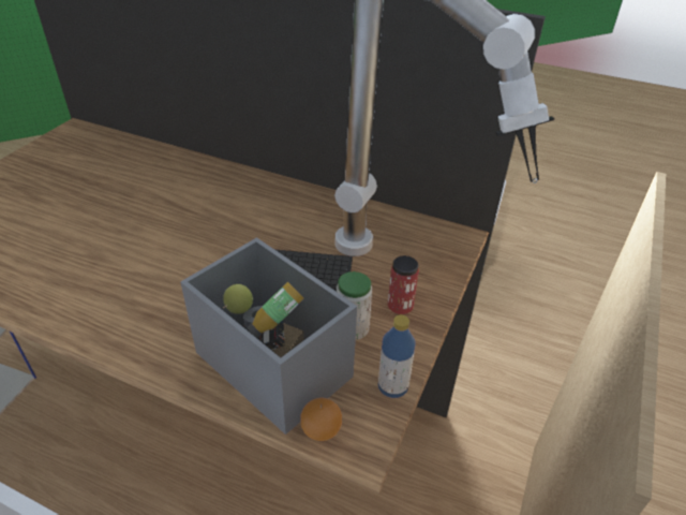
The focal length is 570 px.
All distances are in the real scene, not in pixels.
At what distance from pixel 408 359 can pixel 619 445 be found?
1.292 ft

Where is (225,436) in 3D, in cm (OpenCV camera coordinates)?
(-44.7, 68.0, 217.8)

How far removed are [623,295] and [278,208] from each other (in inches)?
37.70

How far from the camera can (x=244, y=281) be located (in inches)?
50.77

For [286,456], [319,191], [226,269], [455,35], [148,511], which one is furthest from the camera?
[286,456]

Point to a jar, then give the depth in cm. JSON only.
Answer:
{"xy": [403, 284], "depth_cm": 132.8}

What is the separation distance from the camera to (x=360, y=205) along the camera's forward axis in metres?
1.445

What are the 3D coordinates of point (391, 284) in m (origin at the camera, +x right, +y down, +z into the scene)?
(0.115, 0.065, 1.353)

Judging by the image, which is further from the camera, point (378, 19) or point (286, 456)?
point (286, 456)

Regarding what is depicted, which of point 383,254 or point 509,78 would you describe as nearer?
point 509,78

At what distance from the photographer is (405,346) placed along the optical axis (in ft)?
3.674

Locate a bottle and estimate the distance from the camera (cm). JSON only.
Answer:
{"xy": [274, 310], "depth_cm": 110.7}

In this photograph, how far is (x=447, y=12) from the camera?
111.2cm

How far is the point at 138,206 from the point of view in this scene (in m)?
1.712

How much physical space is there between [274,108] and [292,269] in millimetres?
700

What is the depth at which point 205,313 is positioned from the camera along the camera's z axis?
3.736ft

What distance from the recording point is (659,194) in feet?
4.271

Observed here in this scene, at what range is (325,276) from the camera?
147.3cm

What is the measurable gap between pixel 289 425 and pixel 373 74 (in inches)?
29.93
